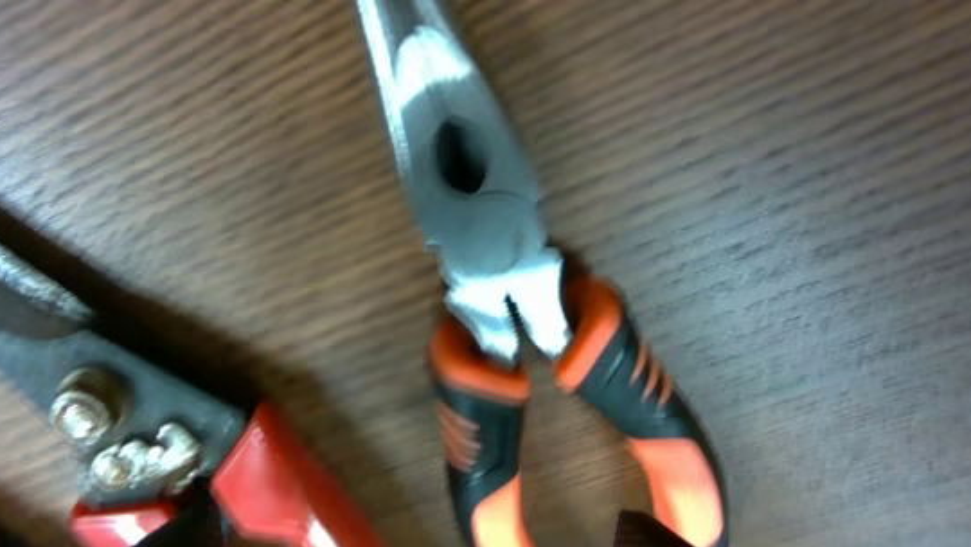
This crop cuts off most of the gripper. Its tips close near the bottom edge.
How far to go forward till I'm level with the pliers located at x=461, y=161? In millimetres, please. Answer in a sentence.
Along the gripper's pointing direction, the pliers located at x=461, y=161 lies ahead of the fingertips by 18 millimetres.

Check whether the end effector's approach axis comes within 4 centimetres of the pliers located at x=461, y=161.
No.

